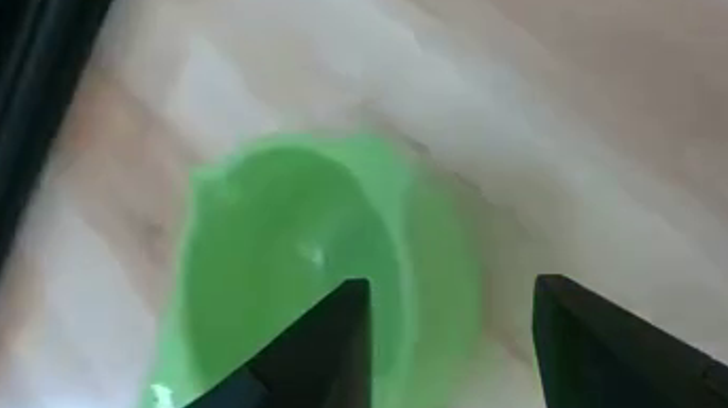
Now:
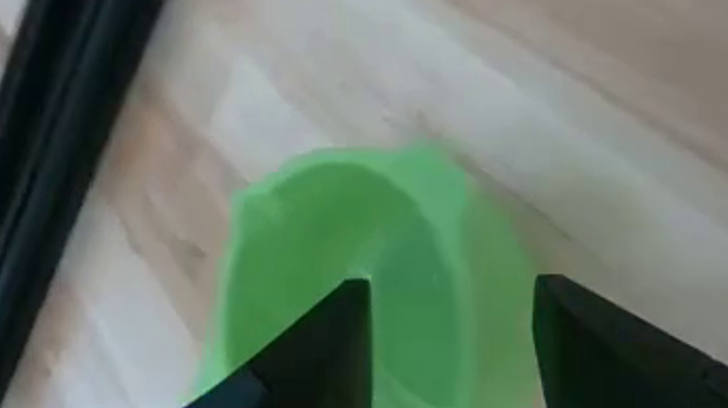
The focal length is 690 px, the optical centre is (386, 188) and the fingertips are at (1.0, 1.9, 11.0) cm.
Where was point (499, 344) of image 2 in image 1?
[442, 318]
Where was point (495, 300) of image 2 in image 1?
[437, 277]
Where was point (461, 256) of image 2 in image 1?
[405, 237]
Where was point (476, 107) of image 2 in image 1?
[421, 91]
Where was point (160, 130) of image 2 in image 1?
[115, 108]
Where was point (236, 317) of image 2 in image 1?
[194, 294]
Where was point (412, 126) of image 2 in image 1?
[360, 108]
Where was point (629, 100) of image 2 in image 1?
[561, 90]
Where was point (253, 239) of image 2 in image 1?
[209, 218]
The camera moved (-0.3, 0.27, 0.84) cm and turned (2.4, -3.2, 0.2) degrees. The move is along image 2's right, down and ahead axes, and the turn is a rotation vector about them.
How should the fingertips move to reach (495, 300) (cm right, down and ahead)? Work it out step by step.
Same point in image 1: (437, 277)
Lens distortion: small
Without the rotation = (437, 277) rotated by (-2.4, 3.2, -0.2) degrees = (477, 307)
Shift in x = 477 - 495 = -18 px
Pixels from centre = 477 - 386 = 91 px
Depth = (focal length * move right - pixels from centre * move ahead) / shift = (690 * (-0.3) - 91 * 0.84) / (-18) = (-207 - 76.44) / (-18) = -283.44 / (-18) = 15.7 cm
Right of the camera = (x - centre x) * depth / focal length = (495 - 386) * 15.7 / 690 = 2.5 cm
Down from the camera = (y - centre y) * depth / focal length = (300 - 188) * 15.7 / 690 = 2.5 cm
Offset = (right, down, depth) - fingertips = (2.5, 2.5, 15.7) - (1.0, 1.9, 11.0) = (1.5, 0.6, 4.7) cm
Would closing now pinch that exact spot? no
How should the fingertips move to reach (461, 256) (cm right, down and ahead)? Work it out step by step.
Same point in image 1: (405, 237)
Lens distortion: small
Without the rotation = (405, 237) rotated by (-2.4, 3.2, -0.2) degrees = (444, 266)
Shift in x = 444 - 461 = -17 px
Pixels from centre = 444 - 386 = 58 px
Depth = (focal length * move right - pixels from centre * move ahead) / shift = (690 * (-0.3) - 58 * 0.84) / (-17) = (-207 - 48.72) / (-17) = -255.72 / (-17) = 15.0 cm
Right of the camera = (x - centre x) * depth / focal length = (461 - 386) * 15.0 / 690 = 1.6 cm
Down from the camera = (y - centre y) * depth / focal length = (256 - 188) * 15.0 / 690 = 1.5 cm
Offset = (right, down, depth) - fingertips = (1.6, 1.5, 15.0) - (1.0, 1.9, 11.0) = (0.6, -0.4, 4.0) cm
Would closing now pinch that exact spot? no
